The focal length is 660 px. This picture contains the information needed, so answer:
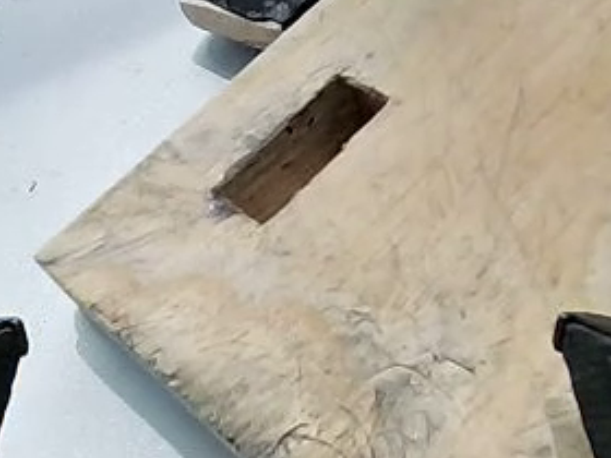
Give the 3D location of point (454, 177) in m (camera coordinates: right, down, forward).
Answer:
(0.028, -0.009, 0.128)

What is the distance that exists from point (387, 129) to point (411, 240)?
1.05 inches

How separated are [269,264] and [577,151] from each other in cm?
6.1

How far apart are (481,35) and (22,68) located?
0.434 feet

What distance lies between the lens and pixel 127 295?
4.84 inches

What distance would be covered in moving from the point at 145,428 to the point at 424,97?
0.09 m

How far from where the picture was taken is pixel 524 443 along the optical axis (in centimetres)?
10.0

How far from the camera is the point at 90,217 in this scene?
133mm

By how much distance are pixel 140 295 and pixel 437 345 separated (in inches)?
2.16

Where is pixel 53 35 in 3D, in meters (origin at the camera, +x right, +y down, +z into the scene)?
(-0.076, -0.058, 0.205)

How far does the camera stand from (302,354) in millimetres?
112

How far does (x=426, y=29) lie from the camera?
0.15 metres

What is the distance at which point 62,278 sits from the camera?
0.417 ft

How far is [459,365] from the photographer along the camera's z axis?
0.355 ft

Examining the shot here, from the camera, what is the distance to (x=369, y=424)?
0.10 metres

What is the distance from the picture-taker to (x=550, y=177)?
0.408 feet

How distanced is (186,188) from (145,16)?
0.09 m

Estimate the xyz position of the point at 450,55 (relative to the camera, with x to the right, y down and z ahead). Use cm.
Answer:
(3.0, -3.6, 14.4)
